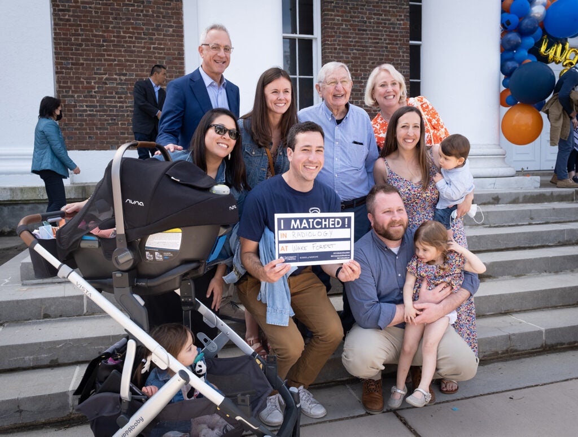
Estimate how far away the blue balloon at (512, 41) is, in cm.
697.1
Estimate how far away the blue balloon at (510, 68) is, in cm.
701.6
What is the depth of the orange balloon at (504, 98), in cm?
720.9
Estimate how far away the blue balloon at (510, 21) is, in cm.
688.3
